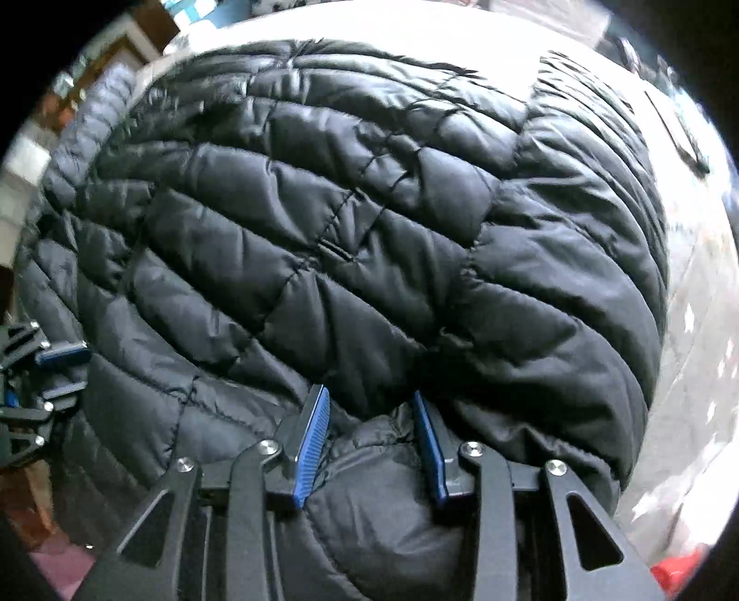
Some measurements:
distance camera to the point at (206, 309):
6 in.
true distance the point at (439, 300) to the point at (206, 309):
5 in.
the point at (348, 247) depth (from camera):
5 in.
